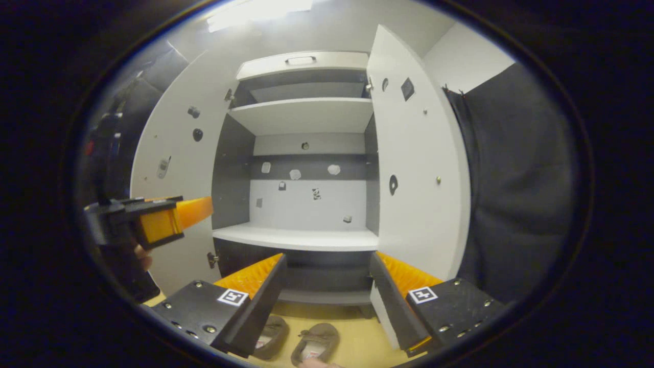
Q: Now determine: the spot at pixel x=350, y=166 or the open shoe cabinet at x=306, y=115, which is farther from the camera?
A: spot at pixel x=350, y=166
Q: Now determine: the spot at pixel x=351, y=224 or the spot at pixel x=335, y=63, which is farther from the camera?
A: spot at pixel x=351, y=224
Q: Now determine: the spot at pixel x=246, y=235 or the spot at pixel x=253, y=228, which is farther from the camera?
A: spot at pixel x=253, y=228
Q: Now determine: the spot at pixel x=288, y=273 or the spot at pixel x=319, y=181, which is farther from the camera?
A: spot at pixel x=319, y=181
Q: Distance, the spot at pixel x=350, y=166 to the open shoe cabinet at x=306, y=115, in mm? No need to be exact.
A: 287
Q: Any idea how far the spot at pixel x=351, y=224 is from the spot at pixel x=288, y=273, in mm? No need to be exact.
A: 327
Q: Distance between the spot at pixel x=319, y=181 and the spot at pixel x=335, y=63 please
I need it in mm. No need to be exact.
A: 525
